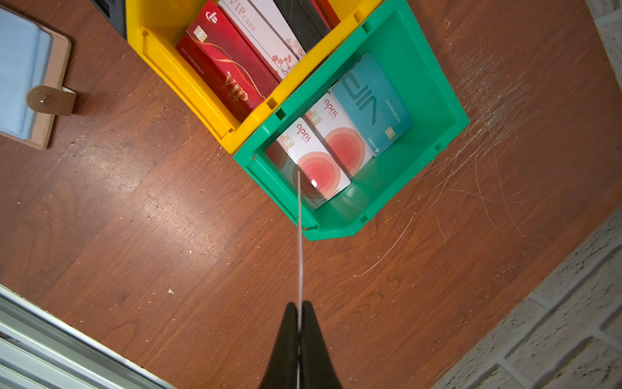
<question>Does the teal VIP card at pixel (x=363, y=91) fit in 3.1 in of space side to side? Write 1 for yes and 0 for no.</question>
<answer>1</answer>
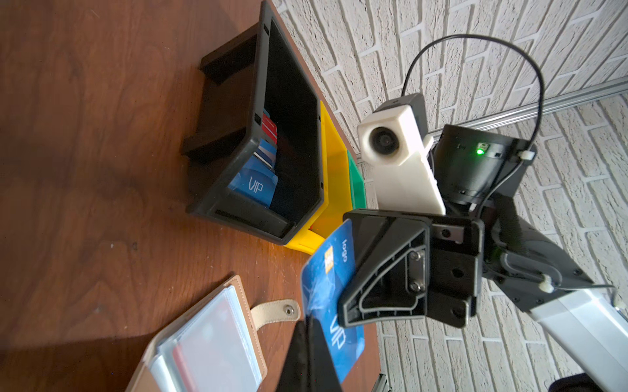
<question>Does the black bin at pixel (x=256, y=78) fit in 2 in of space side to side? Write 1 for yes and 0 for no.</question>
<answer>0</answer>
